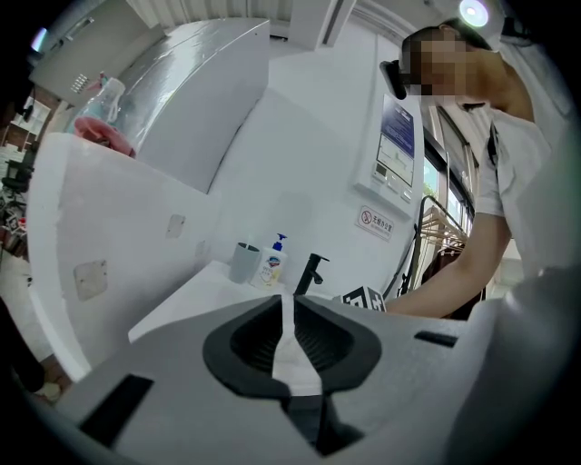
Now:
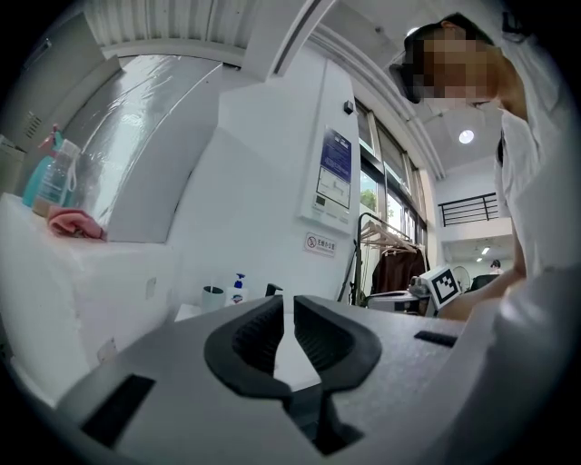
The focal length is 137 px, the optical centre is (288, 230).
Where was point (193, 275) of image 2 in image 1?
[232, 231]
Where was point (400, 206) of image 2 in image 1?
[461, 204]
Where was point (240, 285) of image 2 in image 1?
[279, 247]
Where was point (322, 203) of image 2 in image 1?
[383, 174]
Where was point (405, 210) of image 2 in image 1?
[465, 209]
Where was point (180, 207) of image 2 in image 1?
[226, 161]
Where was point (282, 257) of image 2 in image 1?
[331, 228]
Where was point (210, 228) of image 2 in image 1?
[255, 184]
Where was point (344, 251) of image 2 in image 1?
[401, 236]
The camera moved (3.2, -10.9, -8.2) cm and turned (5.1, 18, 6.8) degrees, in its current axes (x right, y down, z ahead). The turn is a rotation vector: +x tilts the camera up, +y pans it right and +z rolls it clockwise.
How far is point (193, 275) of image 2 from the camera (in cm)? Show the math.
In image 1: (232, 231)
Lens distortion: too large to triangulate
Depth ≈ 52.4 cm
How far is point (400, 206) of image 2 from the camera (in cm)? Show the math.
In image 1: (461, 204)
Lens distortion: too large to triangulate
Depth ≈ 223.5 cm
